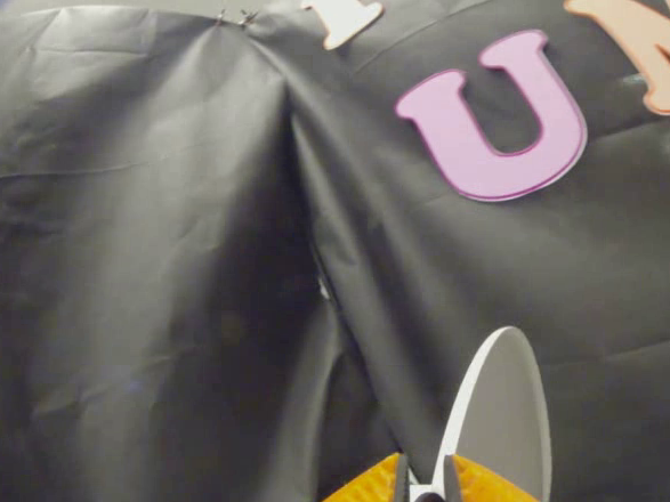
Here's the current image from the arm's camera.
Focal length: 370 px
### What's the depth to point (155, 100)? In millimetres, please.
805 millimetres.

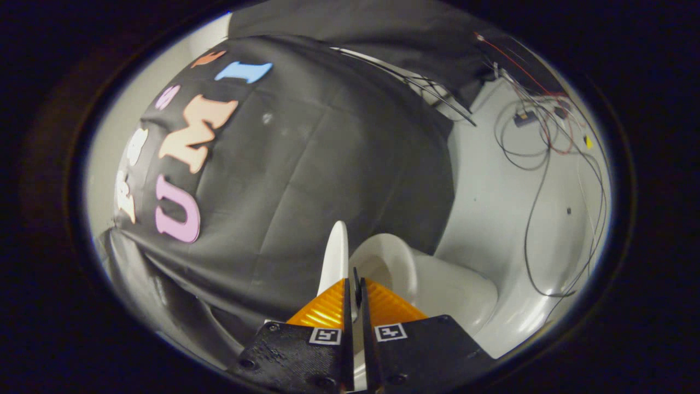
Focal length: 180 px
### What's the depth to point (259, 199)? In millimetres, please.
542 millimetres.

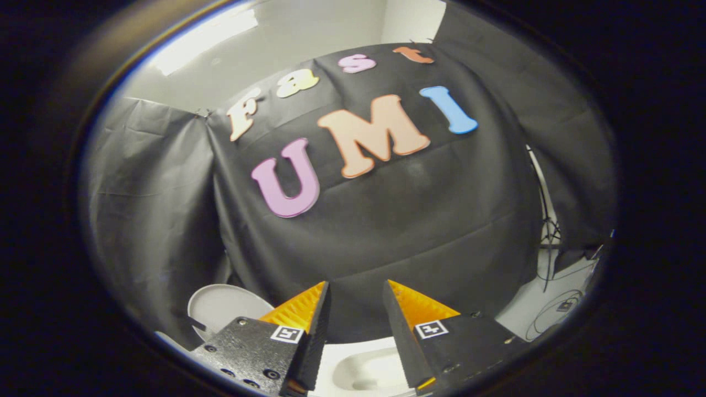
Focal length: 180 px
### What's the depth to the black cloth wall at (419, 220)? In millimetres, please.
555 millimetres.

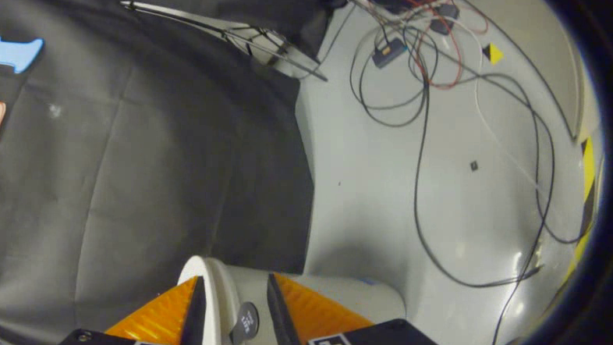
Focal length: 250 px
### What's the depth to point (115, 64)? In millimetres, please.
479 millimetres.

